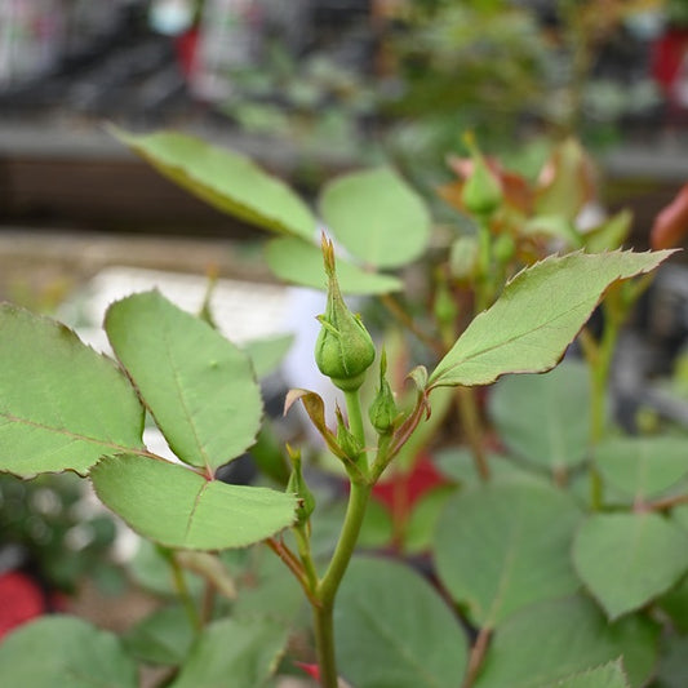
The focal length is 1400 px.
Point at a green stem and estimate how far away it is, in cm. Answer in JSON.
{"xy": [599, 390], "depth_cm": 40.0}
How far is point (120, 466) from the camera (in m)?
0.282
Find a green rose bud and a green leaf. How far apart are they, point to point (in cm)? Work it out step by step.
Green rose bud: at (341, 336), depth ~ 28.4 cm
Green leaf: at (536, 315), depth ~ 28.3 cm
Gap across the image ~ 4.0 cm
Depth gap = 28.4 - 28.3 = 0.1 cm
Distance = sqrt(gap across the image**2 + depth gap**2) = sqrt(4.0**2 + 0.1**2) = 4.0 cm
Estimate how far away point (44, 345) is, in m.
0.296
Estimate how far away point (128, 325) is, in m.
0.317
